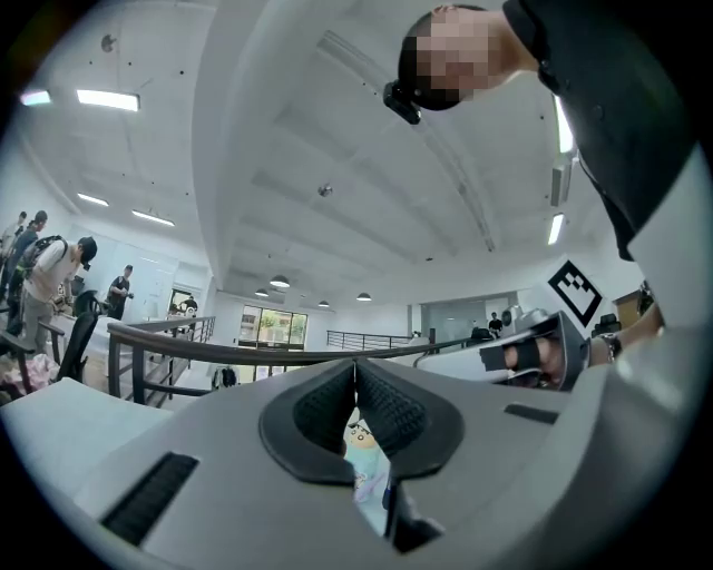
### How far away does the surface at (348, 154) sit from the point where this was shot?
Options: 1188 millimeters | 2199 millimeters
2199 millimeters

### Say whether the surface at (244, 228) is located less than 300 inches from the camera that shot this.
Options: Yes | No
Yes

